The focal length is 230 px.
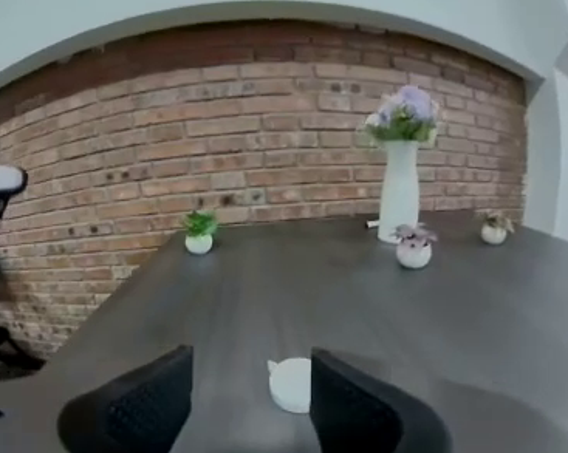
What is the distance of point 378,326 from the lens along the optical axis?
0.858 ft

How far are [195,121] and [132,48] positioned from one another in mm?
353

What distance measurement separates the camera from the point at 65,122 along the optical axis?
22.72 inches

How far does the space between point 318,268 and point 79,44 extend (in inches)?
37.88

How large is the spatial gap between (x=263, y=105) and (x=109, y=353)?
73.9 centimetres

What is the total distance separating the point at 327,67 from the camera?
69.9cm

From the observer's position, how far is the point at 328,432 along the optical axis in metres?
0.07

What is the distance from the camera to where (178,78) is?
0.63 meters

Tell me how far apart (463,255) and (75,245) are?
1197mm

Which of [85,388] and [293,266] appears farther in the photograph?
[293,266]

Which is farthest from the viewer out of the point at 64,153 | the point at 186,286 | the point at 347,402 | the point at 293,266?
the point at 64,153

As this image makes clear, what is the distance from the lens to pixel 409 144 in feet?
1.58

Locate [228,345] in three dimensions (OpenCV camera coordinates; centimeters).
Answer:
(-5.9, 13.2, 23.4)

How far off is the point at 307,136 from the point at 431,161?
0.50 meters

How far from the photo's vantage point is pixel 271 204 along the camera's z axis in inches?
30.36

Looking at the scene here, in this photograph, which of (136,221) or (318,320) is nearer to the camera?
(318,320)

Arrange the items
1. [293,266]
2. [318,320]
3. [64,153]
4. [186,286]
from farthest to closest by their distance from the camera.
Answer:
[64,153], [293,266], [186,286], [318,320]

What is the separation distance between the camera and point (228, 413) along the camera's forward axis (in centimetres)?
15.3

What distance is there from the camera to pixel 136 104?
2.035ft

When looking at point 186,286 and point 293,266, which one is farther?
point 293,266

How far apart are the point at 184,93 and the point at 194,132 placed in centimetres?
13.2

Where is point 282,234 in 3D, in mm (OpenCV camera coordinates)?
(-4, 21, 649)

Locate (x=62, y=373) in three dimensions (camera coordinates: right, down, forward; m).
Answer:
(-0.230, 0.158, 0.155)
